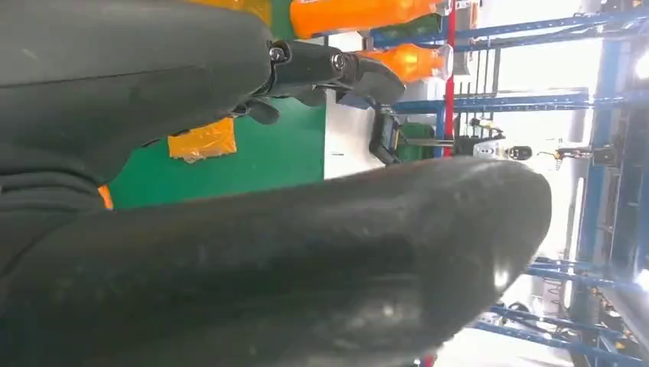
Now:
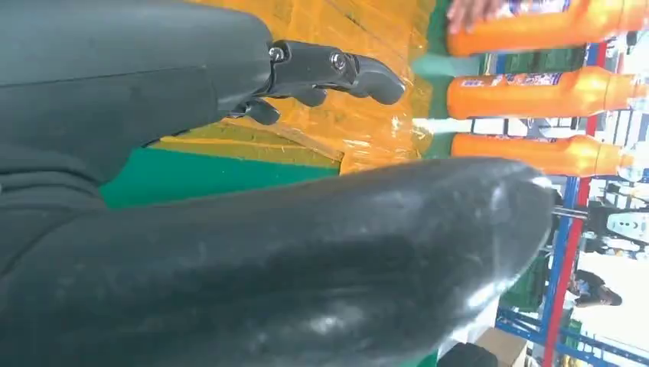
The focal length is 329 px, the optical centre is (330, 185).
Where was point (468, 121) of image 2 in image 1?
[316, 41]
